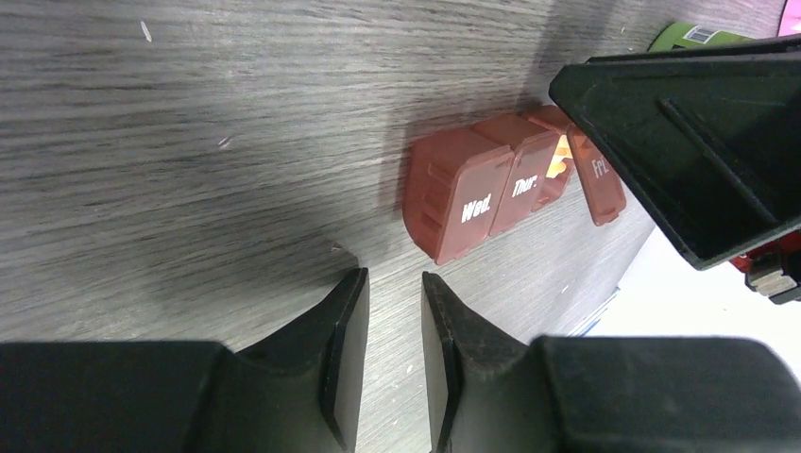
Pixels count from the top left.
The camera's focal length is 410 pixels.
With respect to the fingers, the green-lidded bottle at (x=685, y=35) is located on the right.
The approach-axis offset between the TCP and the green-lidded bottle at (x=685, y=35) is thirteen centimetres.
